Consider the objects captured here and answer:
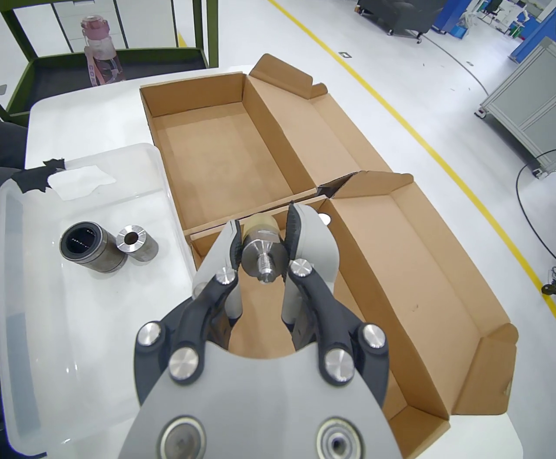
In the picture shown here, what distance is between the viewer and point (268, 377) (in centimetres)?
5.5

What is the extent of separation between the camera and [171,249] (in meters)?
0.324

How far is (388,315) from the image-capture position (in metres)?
0.270

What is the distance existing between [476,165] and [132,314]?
7.809ft

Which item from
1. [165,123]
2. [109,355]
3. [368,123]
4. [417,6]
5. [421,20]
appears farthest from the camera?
[421,20]

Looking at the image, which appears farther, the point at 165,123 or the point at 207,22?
the point at 207,22

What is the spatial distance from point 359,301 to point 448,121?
2.366 m

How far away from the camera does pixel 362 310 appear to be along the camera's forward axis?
314mm

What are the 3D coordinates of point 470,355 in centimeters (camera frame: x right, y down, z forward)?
(30.8, 20.8, 28.8)

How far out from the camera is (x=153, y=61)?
2.671 ft

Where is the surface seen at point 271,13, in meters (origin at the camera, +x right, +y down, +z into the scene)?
(0.005, -2.341, 2.200)

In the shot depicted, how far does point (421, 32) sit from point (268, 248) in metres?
4.344

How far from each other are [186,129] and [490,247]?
1825mm

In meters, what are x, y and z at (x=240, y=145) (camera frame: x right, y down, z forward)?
(-0.063, -0.155, 0.429)

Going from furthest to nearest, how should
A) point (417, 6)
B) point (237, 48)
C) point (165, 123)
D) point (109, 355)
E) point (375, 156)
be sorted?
point (417, 6) → point (237, 48) → point (375, 156) → point (165, 123) → point (109, 355)

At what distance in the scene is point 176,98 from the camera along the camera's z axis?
1.365 ft

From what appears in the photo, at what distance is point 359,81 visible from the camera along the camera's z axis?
181.3 centimetres

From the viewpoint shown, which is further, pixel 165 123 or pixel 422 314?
pixel 165 123

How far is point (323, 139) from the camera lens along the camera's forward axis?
446 millimetres

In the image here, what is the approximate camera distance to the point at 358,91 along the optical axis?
171.8 cm

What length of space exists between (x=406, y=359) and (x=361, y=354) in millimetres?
279

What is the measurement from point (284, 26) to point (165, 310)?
2.838m

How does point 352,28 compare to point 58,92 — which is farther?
point 352,28
